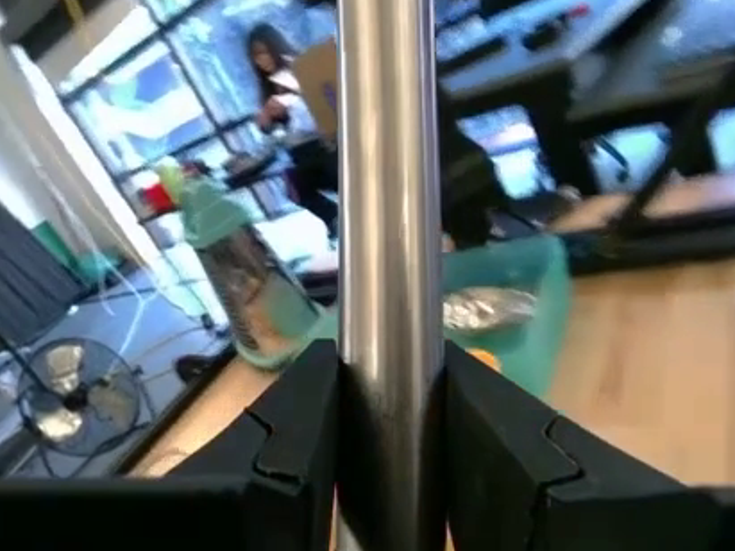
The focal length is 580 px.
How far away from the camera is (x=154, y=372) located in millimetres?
3011

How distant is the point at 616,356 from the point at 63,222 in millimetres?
4702

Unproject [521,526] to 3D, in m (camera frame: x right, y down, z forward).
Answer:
(0.017, 0.028, 0.066)

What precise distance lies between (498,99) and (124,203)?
14.271 feet

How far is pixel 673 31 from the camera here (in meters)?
0.95

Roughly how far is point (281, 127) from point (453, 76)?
1.76m

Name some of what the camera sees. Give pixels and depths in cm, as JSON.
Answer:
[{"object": "steel utensil handle", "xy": [387, 170], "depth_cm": 9.2}]

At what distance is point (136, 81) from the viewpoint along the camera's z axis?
4138 mm

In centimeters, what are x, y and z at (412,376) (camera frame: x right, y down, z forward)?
(0.7, 1.5, 8.9)

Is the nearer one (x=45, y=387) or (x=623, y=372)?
(x=623, y=372)

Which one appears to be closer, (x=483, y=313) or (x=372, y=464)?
(x=372, y=464)

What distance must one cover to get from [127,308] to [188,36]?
6.545ft

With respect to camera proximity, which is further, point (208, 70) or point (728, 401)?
point (208, 70)

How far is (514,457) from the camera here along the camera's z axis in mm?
67

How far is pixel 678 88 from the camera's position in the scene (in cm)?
78.8

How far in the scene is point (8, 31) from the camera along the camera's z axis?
13.595 ft

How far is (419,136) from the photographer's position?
0.307ft

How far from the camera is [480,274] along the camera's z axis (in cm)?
66.3
